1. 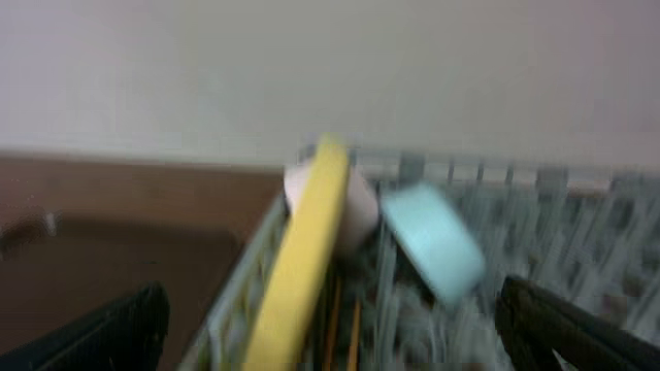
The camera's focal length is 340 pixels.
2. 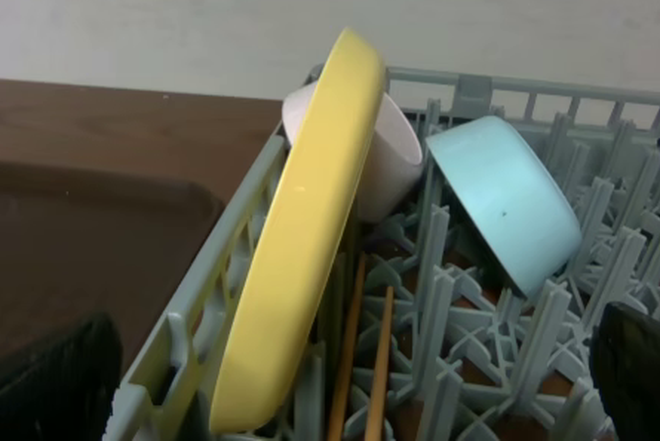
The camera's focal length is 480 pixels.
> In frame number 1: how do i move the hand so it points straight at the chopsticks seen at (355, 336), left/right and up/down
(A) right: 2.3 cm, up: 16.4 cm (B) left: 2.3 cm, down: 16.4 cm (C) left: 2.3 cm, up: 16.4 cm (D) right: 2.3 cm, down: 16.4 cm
D
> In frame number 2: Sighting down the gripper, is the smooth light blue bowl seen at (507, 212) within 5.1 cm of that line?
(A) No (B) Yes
A
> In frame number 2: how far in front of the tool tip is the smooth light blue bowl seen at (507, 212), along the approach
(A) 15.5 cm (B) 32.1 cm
A
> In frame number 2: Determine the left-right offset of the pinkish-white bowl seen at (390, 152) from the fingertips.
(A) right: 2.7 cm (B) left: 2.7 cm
A
